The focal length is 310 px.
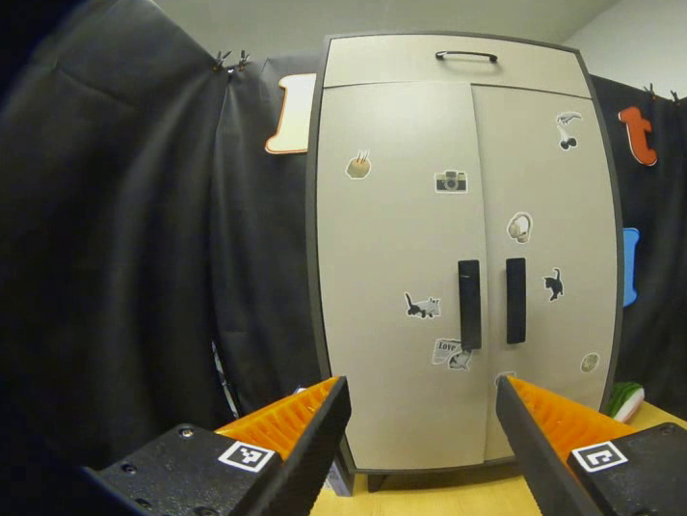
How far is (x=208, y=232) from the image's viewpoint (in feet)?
2.380

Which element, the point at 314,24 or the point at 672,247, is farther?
the point at 314,24

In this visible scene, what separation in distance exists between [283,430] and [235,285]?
0.670 m

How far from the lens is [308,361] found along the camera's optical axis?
0.724 meters

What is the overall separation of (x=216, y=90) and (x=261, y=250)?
53.7 centimetres

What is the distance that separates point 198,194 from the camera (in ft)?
2.291

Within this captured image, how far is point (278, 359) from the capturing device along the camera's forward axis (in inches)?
28.78

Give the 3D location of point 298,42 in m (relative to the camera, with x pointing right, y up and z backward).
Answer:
(-0.194, 0.716, -0.712)

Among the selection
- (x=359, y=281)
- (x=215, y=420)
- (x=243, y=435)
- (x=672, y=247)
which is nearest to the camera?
(x=243, y=435)

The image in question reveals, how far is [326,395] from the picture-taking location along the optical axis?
13.5 centimetres

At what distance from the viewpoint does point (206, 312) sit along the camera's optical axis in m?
0.711

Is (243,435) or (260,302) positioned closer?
(243,435)

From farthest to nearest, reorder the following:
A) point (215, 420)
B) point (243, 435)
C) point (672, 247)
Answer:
1. point (215, 420)
2. point (672, 247)
3. point (243, 435)

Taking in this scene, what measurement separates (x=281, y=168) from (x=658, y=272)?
36.23 inches

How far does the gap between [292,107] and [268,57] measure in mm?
343

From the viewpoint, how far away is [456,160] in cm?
30.2

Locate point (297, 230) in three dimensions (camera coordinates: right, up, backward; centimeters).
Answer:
(-11.0, 7.2, -71.3)

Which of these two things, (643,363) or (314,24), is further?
(314,24)

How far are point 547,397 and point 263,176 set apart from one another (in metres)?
0.743

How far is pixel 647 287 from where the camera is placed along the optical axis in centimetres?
40.8

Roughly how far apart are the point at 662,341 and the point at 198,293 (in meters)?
1.119

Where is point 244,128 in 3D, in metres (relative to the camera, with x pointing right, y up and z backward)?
(-0.284, 0.373, -0.726)

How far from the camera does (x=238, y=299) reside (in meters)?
0.727
